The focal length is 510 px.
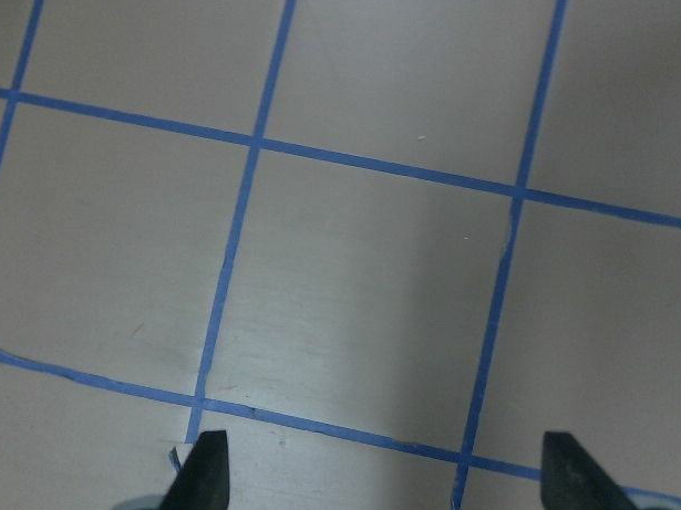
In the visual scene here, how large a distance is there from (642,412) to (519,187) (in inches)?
8.66

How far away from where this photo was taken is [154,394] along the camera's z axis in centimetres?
46.2

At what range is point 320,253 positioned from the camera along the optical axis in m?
0.46

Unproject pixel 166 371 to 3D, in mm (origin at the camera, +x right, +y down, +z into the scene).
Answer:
(-157, 105, 462)

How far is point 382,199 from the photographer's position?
458 mm

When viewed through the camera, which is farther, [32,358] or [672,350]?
[32,358]

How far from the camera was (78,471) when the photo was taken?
1.519ft

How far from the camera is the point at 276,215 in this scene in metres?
0.46

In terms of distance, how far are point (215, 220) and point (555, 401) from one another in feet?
1.11

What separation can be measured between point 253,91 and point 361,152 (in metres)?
0.11

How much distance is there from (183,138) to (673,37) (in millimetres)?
447

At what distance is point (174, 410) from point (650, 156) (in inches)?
18.79

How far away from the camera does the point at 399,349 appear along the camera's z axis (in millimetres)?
452

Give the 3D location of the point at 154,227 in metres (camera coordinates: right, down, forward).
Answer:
(-0.170, -0.025, 0.469)

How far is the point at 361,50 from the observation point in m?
0.47

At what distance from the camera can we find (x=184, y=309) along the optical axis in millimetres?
464

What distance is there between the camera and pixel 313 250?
18.10 inches

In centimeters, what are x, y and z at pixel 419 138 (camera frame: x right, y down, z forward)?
(7.0, -10.4, 45.9)

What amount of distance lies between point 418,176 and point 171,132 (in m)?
0.23
